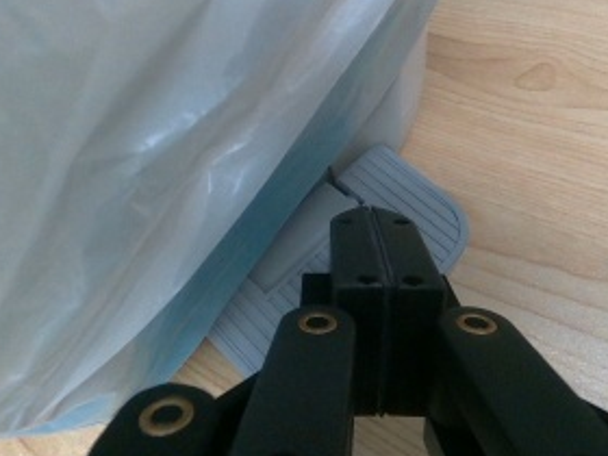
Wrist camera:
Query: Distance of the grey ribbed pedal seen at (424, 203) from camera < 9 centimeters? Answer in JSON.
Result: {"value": false}
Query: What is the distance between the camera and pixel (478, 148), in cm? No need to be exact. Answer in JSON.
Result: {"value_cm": 14}
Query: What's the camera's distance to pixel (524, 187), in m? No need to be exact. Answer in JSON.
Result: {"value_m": 0.13}
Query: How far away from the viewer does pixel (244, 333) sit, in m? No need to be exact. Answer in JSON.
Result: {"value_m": 0.11}
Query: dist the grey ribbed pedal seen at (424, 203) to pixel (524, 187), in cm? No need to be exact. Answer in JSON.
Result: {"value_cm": 3}
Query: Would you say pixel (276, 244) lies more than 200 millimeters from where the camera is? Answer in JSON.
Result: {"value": false}
